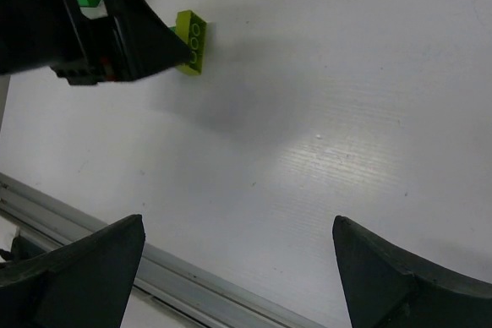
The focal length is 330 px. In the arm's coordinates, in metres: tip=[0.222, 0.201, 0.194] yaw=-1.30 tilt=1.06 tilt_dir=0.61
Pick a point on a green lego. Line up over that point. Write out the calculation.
Green lego: pixel (190, 27)
Going straight down, the gripper lands at: (344, 219)
Gap right in the image ≈ -0.156 m
Gap up in the image ≈ 0.211 m
Image right, in the arm's axes = (cos(yaw), sin(yaw)) = (cos(-1.30), sin(-1.30)) = (0.267, -0.964)
Image up, in the arm's axes = (-sin(yaw), cos(yaw)) = (0.964, 0.267)
Move = gap right · image right + gap up · image up = -0.156 · (0.267, -0.964) + 0.211 · (0.964, 0.267) = (0.162, 0.207) m
Target = tip + move = (0.222, 0.201) + (0.162, 0.207) = (0.384, 0.408) m
Distance to move = √(0.162² + 0.207²) = 0.263 m
Lined up before the move (within 0.02 m)? 0.263 ≥ 0.02, so no
